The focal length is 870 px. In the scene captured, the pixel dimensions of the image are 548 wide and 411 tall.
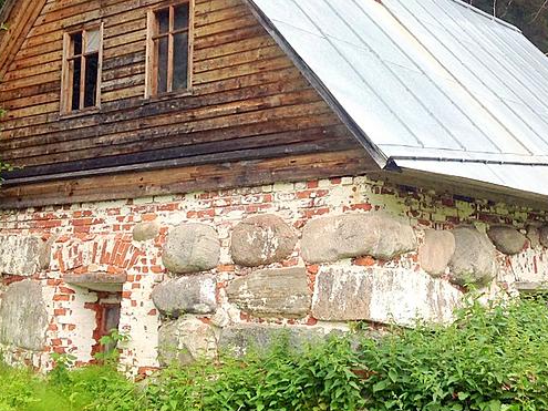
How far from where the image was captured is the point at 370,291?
6656 mm

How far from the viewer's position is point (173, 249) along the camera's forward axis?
8040 mm

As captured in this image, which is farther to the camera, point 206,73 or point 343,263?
point 206,73

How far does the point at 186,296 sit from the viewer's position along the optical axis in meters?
7.83

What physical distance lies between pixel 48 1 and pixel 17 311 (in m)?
3.48

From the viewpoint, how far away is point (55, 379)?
8.35 metres

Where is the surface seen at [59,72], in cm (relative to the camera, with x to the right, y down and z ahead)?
(-236, -146, 966)

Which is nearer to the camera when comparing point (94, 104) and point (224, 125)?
point (224, 125)

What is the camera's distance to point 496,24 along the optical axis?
14.8 m

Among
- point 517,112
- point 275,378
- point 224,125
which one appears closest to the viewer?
point 275,378

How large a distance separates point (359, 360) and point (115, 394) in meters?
2.22

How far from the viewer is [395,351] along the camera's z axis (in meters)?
6.29

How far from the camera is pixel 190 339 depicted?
776 centimetres

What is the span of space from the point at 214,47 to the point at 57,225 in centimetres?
275

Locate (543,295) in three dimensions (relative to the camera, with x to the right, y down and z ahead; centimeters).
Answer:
(253, 84, 807)

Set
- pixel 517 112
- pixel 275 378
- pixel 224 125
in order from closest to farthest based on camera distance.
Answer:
pixel 275 378, pixel 224 125, pixel 517 112

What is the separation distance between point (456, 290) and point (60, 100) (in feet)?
16.0

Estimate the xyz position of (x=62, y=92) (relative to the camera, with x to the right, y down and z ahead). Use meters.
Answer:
(-2.30, -1.23, 9.59)

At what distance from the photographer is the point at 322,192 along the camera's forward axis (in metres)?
7.12

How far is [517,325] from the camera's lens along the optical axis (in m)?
6.64

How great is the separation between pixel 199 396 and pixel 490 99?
14.7 feet

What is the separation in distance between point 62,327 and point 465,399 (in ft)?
15.7

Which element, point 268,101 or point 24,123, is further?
point 24,123
